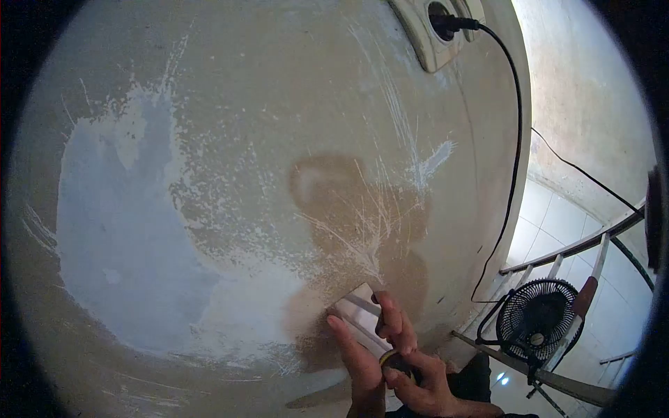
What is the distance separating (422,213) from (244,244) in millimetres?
176

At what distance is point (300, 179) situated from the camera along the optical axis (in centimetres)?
12.6

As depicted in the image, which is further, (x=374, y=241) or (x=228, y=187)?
(x=374, y=241)

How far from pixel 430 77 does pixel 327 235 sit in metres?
0.156

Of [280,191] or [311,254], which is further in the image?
[311,254]

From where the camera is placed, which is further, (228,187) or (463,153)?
(463,153)

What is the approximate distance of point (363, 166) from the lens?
0.480 feet

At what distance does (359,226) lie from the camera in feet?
0.565

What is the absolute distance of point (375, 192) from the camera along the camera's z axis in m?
0.164

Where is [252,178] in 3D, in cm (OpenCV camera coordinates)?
(-4.5, -2.2, 10.9)

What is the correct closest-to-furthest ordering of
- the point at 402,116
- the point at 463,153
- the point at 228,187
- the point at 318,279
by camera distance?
1. the point at 228,187
2. the point at 402,116
3. the point at 318,279
4. the point at 463,153

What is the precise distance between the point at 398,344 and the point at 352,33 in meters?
0.278

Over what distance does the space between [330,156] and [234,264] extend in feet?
0.305

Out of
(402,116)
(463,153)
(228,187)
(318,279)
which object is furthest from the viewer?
(463,153)

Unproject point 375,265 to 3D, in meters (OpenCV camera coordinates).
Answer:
(0.041, 0.047, 0.212)

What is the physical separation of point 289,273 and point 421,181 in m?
0.142

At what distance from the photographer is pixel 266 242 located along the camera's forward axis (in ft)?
0.437

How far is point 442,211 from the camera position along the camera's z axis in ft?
0.800

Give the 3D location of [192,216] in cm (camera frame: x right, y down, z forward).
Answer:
(-7.8, -0.1, 9.9)

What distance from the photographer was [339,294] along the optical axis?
0.666 feet

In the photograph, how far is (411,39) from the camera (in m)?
0.110

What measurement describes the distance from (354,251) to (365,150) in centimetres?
8.6

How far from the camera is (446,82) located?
0.482 feet
